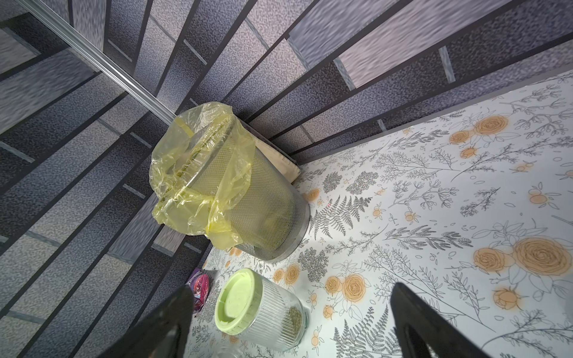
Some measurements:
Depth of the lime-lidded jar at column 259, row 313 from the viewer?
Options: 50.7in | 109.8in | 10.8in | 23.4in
10.8in

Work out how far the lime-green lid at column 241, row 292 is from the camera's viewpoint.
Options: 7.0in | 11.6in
11.6in

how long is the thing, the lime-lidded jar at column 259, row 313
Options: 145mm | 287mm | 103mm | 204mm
145mm

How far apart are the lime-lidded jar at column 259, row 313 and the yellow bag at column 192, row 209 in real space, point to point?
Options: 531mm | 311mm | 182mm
182mm

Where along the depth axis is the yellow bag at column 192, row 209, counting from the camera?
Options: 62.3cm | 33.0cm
33.0cm

